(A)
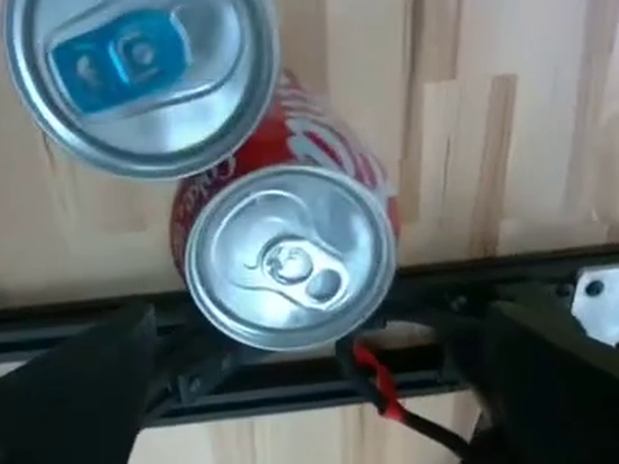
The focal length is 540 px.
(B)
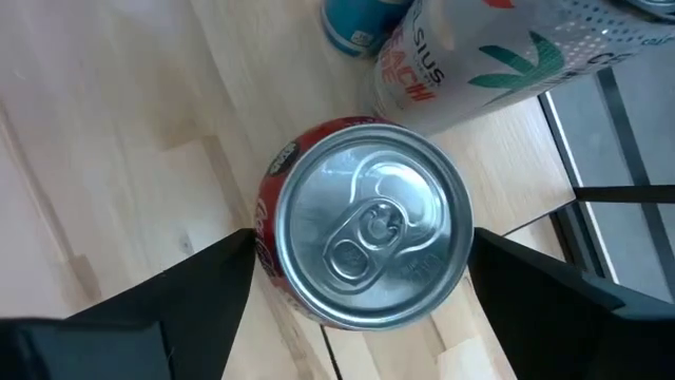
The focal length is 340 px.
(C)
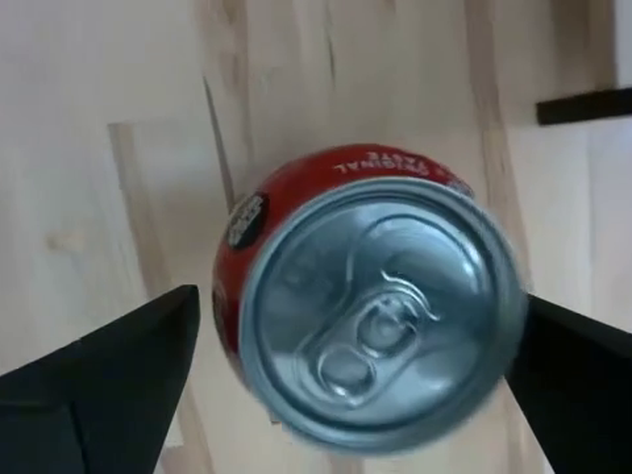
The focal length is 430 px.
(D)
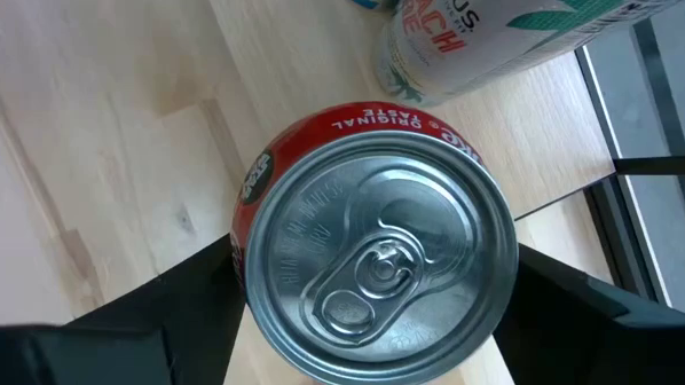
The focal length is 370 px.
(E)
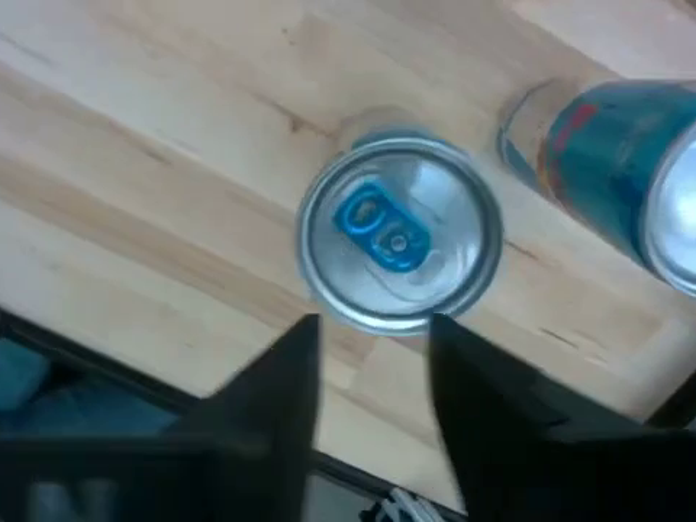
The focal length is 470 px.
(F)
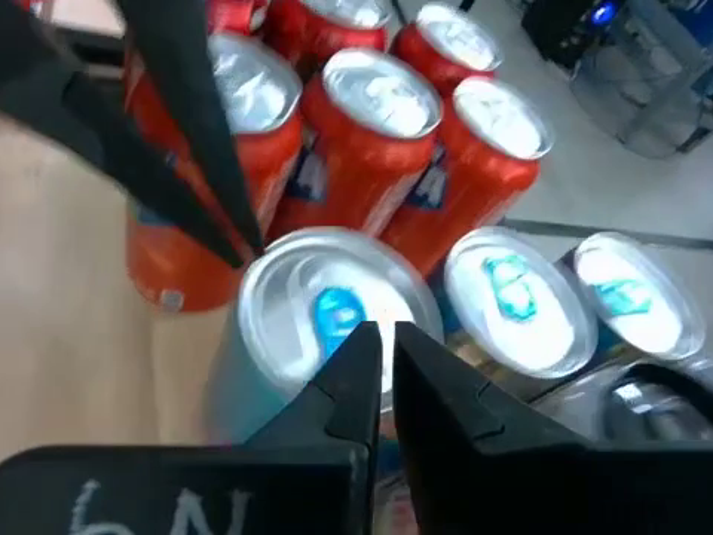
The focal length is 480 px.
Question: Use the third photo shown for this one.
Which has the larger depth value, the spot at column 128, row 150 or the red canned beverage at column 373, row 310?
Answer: spot at column 128, row 150

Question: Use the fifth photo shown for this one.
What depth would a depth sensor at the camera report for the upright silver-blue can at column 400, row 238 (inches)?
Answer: 4.6

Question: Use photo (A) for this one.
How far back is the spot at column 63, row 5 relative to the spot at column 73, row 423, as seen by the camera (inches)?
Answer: 1.0

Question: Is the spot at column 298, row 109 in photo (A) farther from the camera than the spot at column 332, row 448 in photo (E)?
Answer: nope

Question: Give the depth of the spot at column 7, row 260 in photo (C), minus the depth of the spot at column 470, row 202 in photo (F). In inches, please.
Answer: -2.3

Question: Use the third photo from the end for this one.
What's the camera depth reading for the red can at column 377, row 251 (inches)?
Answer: 3.0

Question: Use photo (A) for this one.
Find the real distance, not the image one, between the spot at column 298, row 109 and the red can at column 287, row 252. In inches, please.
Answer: 1.6

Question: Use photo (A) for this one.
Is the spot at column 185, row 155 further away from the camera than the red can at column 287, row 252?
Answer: nope

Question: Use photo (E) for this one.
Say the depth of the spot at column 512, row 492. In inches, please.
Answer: 2.6

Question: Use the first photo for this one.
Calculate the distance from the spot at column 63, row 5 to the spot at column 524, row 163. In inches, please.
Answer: 9.0

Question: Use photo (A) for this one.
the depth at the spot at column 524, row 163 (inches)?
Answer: 10.6

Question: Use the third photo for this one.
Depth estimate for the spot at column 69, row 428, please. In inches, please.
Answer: 2.3

